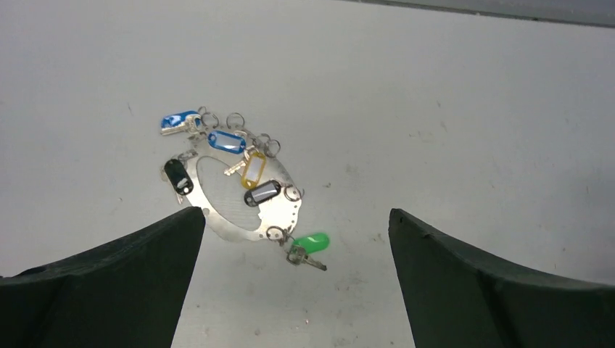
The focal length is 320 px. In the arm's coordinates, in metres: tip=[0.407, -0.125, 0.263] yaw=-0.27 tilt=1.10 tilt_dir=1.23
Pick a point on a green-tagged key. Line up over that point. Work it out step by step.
Green-tagged key: at (315, 242)
Spot straight below the gripper: (275, 233)
Error right in the picture ≈ 0.050 m
Error up in the picture ≈ -0.011 m
Picture right, in the arm's axes = (cos(yaw), sin(yaw)) = (cos(-0.27), sin(-0.27)) = (0.964, -0.267)
Picture up, in the arm's axes = (-sin(yaw), cos(yaw)) = (0.267, 0.964)
Move = error right × picture right + error up × picture up = 0.050 × (0.964, -0.267) + (-0.011) × (0.267, 0.964) = (0.045, -0.024) m
Target = tip + move = (0.407, -0.125) + (0.045, -0.024) = (0.452, -0.149) m
Distance to move = √(0.045² + (-0.024)²) = 0.051 m
Already lined up (within 0.02 m)? 0.051 ≥ 0.02, so no
